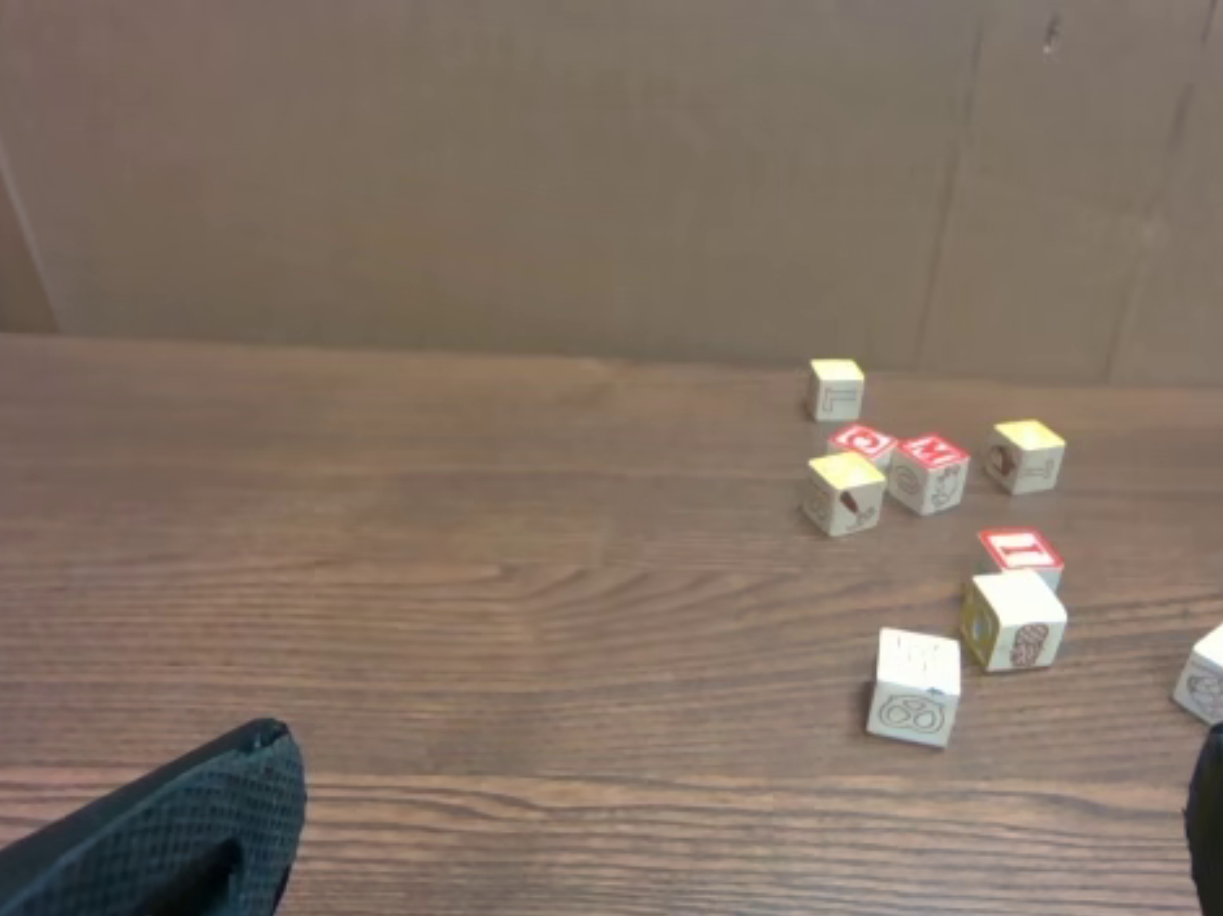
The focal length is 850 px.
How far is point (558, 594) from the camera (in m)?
0.380
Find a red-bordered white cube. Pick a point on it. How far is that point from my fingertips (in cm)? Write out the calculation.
Where the fingertips would meet: pixel (725, 770), depth ≈ 9.5 cm
Red-bordered white cube: pixel (930, 459), depth ≈ 44.7 cm
Ahead = object depth - fingertip depth = 44.7 - 9.5 = 35.2 cm
Right of the fingertips ≈ 10.5 cm
Down from the fingertips ≈ -4.0 cm
Distance = √(ahead² + right² + down²) = √(35.2² + 10.5² + (-4.0)²) = 36.9 cm
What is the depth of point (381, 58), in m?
0.533
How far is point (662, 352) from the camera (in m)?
0.628
